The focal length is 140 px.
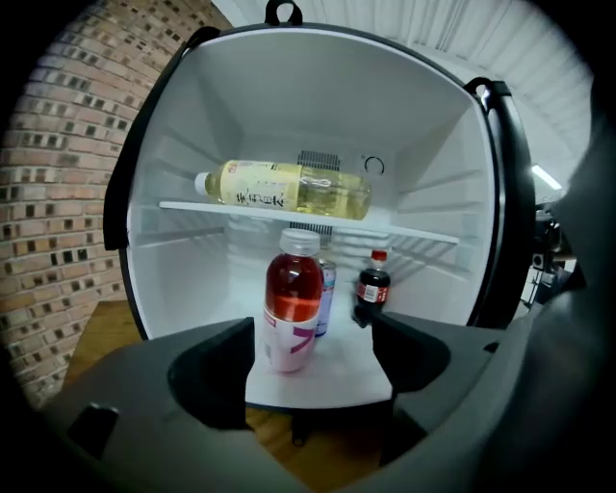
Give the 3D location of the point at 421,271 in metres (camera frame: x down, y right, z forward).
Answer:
(0.042, 0.181, 0.200)

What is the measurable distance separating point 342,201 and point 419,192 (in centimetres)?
17.3

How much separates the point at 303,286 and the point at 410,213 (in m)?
0.242

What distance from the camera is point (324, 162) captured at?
11.16 inches

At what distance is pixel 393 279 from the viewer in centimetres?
26.8

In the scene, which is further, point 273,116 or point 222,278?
point 222,278

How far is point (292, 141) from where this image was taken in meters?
0.274

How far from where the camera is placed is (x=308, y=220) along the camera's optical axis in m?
0.126

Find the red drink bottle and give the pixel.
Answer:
[292, 313]

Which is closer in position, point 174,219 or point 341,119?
point 174,219

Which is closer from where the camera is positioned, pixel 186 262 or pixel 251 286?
pixel 186 262

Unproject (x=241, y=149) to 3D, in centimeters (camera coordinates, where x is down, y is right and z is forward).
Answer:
(-20.8, -14.8, 26.5)

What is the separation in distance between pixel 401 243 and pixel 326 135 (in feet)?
0.888

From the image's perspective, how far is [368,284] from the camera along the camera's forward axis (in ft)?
0.849

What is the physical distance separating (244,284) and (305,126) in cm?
36.3

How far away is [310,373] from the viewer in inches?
6.91

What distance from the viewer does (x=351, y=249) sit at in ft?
1.035

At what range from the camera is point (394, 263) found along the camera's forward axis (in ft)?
0.896

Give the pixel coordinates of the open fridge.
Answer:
(192,124)

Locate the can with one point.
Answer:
(327,298)
